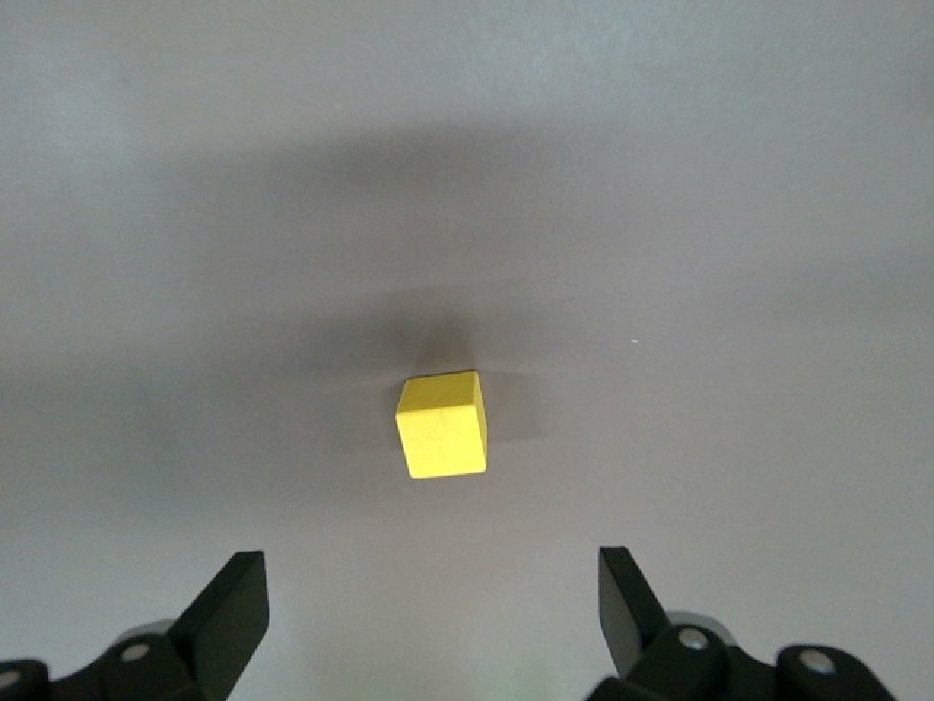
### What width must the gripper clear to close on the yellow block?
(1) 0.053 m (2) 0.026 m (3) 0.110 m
(1) 0.053 m

